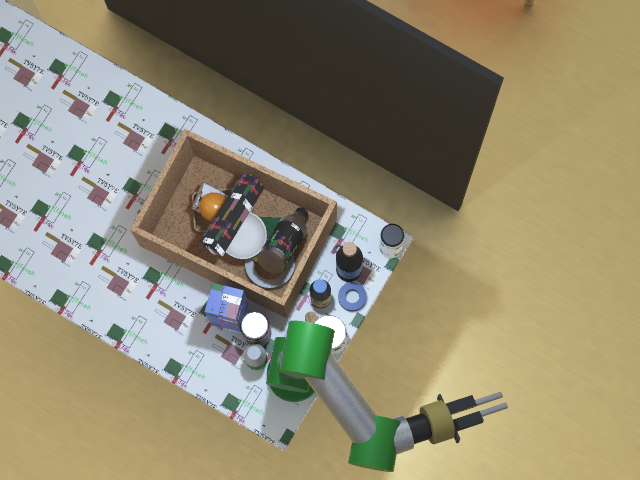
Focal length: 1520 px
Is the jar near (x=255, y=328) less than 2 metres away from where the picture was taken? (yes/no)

No.

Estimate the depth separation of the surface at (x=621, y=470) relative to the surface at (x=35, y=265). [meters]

Depth difference is 0.77 metres.

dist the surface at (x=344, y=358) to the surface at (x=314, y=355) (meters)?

That's roughly 1.39 metres.

